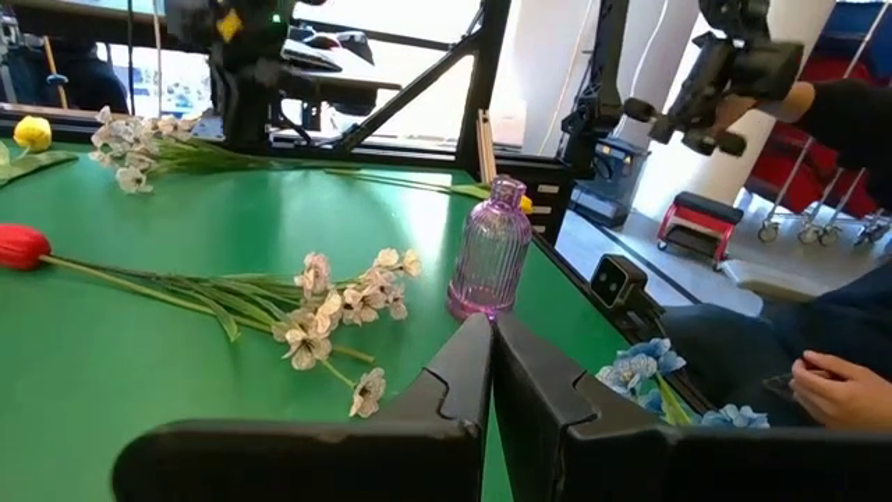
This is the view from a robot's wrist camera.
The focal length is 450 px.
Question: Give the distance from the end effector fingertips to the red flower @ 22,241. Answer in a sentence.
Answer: Measured at the fingertips, my distance to the red flower @ 22,241 is 0.439 m.

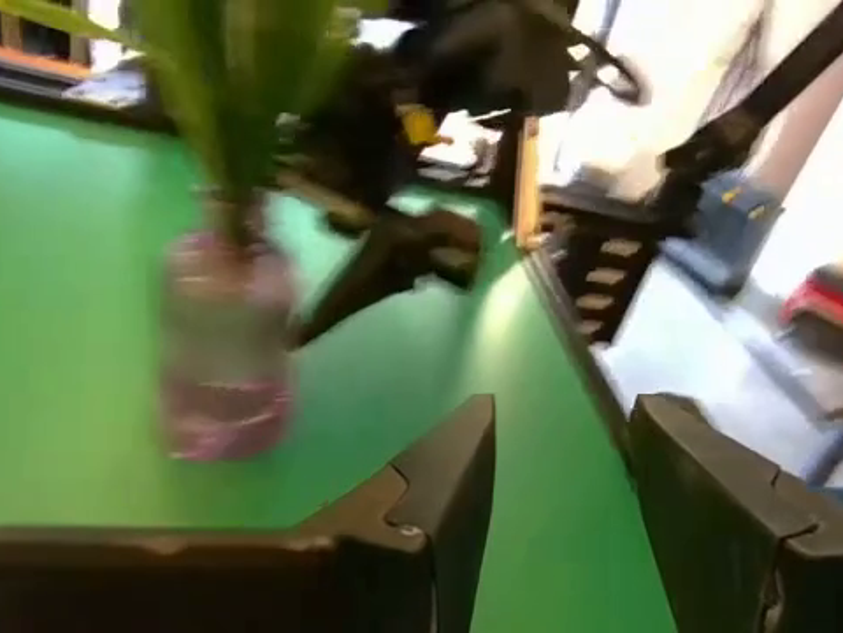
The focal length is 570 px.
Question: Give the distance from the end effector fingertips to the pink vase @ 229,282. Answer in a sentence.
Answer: Measured at the fingertips, my distance to the pink vase @ 229,282 is 0.165 m.

